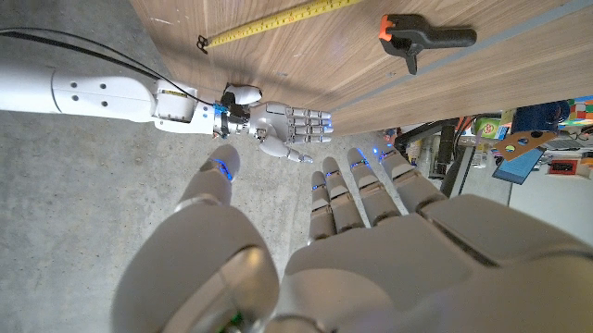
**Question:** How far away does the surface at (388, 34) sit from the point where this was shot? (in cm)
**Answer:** roughly 25.9 centimeters

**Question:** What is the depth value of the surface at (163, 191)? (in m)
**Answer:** roughly 0.845 meters

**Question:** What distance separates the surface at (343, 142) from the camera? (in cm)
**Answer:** roughly 110.9 centimeters

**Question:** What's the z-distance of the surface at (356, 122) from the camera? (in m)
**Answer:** roughly 0.757 meters

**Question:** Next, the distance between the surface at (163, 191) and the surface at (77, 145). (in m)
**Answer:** roughly 0.307 meters

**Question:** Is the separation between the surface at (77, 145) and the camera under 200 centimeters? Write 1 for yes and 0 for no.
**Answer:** 1

